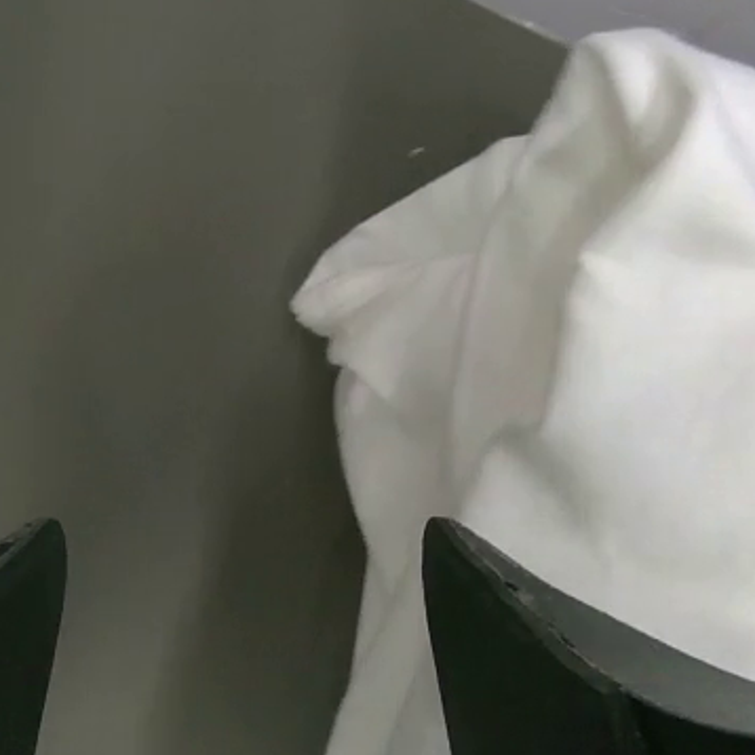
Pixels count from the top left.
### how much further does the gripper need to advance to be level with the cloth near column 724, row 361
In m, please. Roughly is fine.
0.03 m

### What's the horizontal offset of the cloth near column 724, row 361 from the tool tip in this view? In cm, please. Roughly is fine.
right: 9 cm

